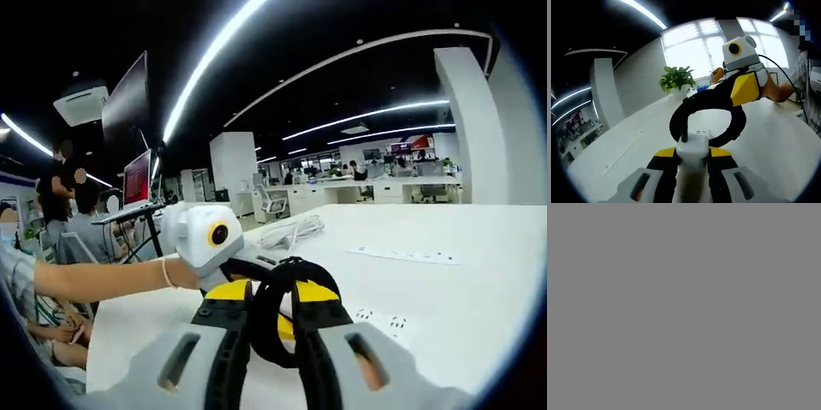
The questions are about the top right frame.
Q1. Need the closer of the potted plant seen at (676,79) and the white power strip seen at (692,149) to the camera.
A1. The white power strip.

Q2. From where the camera sits, does the surface at (618,131) lie nearer than the surface at (643,138)?
A2. No.

Q3. How far away from the viewer does the surface at (652,146) sit? No need to be exact.
A3. 24 cm.

Q4. From the camera's point of view, is the surface at (656,123) or the surface at (670,138) farther away?
A4. The surface at (656,123).

